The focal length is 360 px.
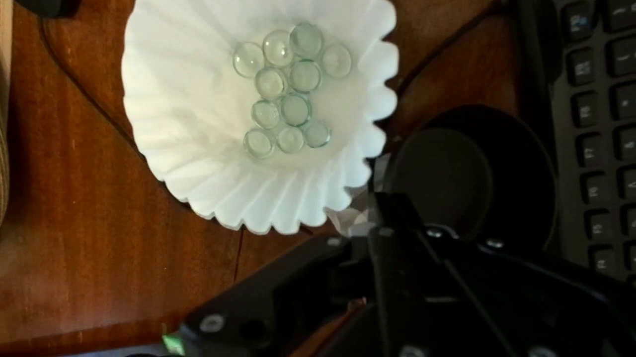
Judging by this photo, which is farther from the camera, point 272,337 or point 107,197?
point 107,197

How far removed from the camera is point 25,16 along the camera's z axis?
0.866ft

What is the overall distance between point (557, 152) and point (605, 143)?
1.9 centimetres

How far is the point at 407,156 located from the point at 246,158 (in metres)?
0.100

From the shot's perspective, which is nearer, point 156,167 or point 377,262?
point 377,262

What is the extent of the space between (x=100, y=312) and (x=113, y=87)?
221mm

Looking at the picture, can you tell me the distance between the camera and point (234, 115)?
0.229 m

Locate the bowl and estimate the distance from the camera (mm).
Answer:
[174, 98], 212 mm

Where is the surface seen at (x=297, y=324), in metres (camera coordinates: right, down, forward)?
(-0.007, 0.042, 0.104)

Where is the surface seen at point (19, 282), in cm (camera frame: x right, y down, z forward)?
(-30.6, 10.4, 37.0)

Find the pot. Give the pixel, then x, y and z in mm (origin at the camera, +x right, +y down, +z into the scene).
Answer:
[477, 168], at (85, -6, 197)

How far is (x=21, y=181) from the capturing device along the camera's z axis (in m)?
0.321

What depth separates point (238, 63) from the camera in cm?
21.7

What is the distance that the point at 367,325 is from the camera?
8.7 centimetres

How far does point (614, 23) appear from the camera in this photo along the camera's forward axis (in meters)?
0.150

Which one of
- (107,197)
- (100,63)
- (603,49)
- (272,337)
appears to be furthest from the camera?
(107,197)

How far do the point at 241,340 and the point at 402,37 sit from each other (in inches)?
6.74

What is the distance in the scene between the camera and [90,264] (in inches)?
12.99

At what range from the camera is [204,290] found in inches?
11.74
